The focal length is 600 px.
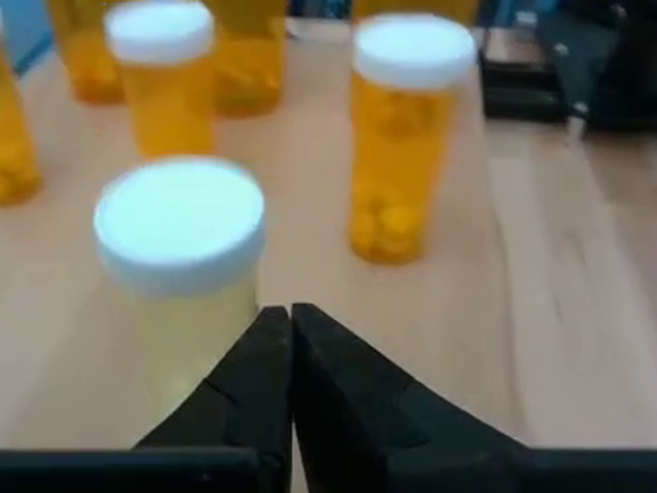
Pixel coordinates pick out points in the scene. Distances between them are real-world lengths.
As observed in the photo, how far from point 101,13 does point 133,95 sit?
8.2cm

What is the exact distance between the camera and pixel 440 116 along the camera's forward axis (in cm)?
14.5

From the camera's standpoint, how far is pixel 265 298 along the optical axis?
0.160 metres

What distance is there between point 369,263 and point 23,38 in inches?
114.76

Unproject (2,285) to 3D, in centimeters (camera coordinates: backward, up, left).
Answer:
(-15.8, -1.1, 9.1)

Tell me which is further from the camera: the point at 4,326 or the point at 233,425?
the point at 4,326

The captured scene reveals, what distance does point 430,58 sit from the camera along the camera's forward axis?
0.442 feet

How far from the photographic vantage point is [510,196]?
1.466 feet

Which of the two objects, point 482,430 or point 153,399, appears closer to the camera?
point 482,430

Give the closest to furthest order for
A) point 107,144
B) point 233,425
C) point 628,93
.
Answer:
point 233,425 → point 107,144 → point 628,93

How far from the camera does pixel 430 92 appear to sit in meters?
0.138

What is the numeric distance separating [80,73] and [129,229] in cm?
16.1

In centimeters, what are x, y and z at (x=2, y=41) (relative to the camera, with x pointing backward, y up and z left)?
(-16.1, 6.0, 9.4)

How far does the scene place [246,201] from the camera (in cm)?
10.2

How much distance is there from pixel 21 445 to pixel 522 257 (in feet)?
1.099

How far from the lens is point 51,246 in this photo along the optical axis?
171 mm

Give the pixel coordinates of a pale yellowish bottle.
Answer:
(181,266)

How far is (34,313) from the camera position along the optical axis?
151 millimetres
